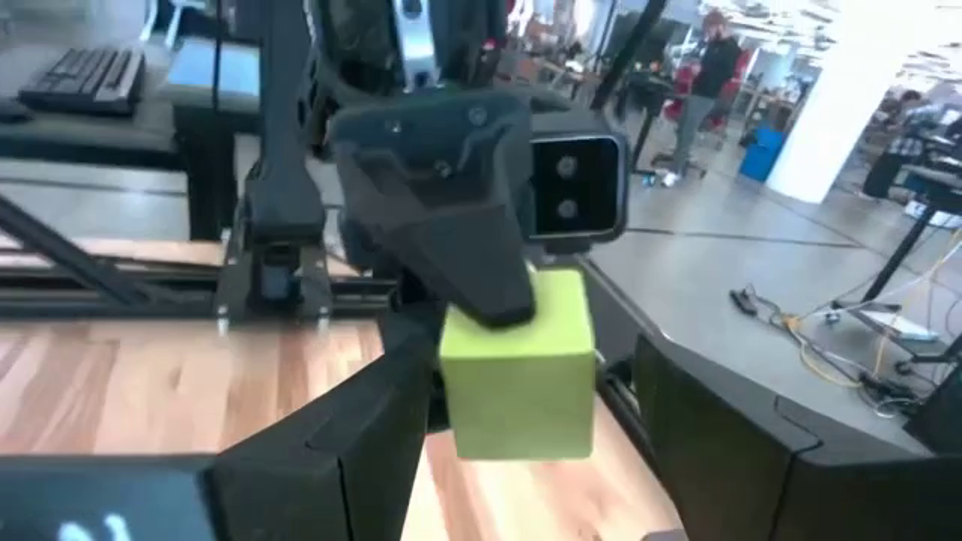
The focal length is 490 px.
Looking through the camera, the light green cube @ <519, 368> is about 9 centimeters away.
